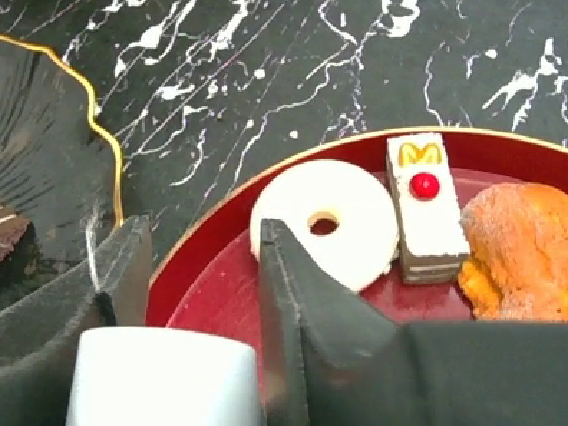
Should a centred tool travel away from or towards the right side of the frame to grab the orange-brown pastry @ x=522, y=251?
towards

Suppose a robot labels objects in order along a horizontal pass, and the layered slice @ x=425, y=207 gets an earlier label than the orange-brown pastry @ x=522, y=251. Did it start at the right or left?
left

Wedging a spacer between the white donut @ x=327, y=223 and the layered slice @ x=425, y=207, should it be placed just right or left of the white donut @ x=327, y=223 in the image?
right

